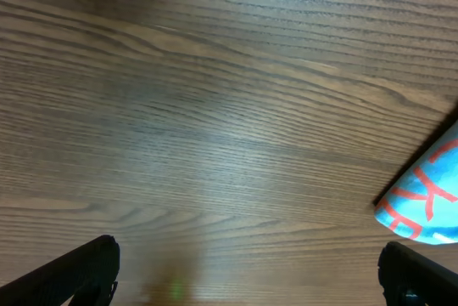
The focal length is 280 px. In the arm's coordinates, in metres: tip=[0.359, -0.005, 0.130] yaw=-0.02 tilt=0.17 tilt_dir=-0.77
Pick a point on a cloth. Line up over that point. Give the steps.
Cloth: pixel (450, 203)
Going straight down, the gripper lands at: (227, 100)
Error right in the picture ≈ 0.207 m
Error up in the picture ≈ -0.099 m
Picture right, in the arm's axes = (cos(yaw), sin(yaw)) = (cos(-0.02), sin(-0.02)) = (1.000, -0.020)
Picture up, in the arm's axes = (-sin(yaw), cos(yaw)) = (0.020, 1.000)
Move = error right · picture right + error up · picture up = 0.207 · (1.000, -0.020) + (-0.099) · (0.020, 1.000) = (0.205, -0.103) m
New position = tip + move = (0.359, -0.005) + (0.205, -0.103) = (0.564, -0.108) m
Length of the move = √(0.205² + (-0.103)²) = 0.229 m
Lined up before the move (within 0.02 m)? 0.229 ≥ 0.02, so no
